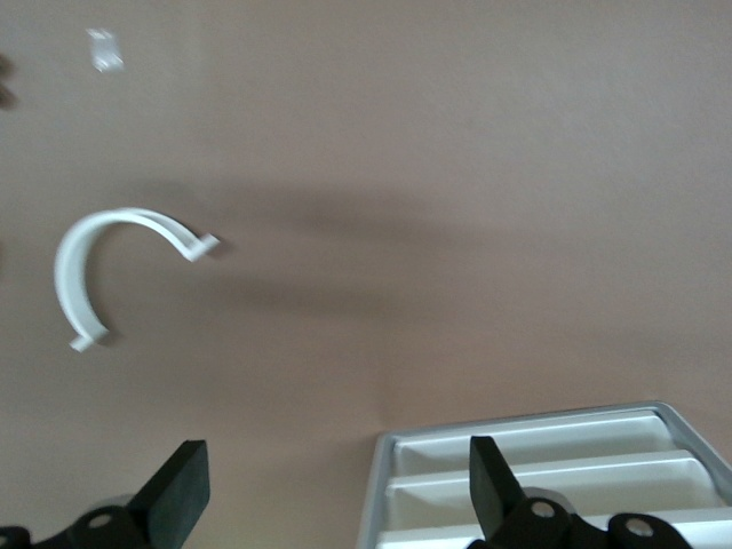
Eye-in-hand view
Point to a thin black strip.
This photo doesn't show any thin black strip.
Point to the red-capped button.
I don't see a red-capped button.
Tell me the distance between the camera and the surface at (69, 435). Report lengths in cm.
Approximately 52.5 cm.
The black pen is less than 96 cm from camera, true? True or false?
I can't see the black pen here.
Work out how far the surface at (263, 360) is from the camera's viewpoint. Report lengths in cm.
46.4 cm.
